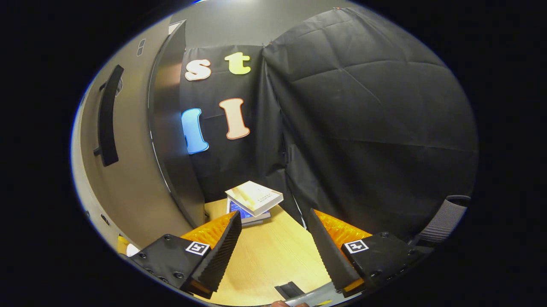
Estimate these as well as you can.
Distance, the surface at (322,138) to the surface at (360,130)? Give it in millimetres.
248 mm

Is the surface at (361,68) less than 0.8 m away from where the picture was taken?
Yes

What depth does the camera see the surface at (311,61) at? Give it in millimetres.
540 mm

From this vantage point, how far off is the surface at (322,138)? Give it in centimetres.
71.0 cm

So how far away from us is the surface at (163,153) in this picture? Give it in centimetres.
26.2 cm

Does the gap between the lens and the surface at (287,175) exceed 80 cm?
Yes

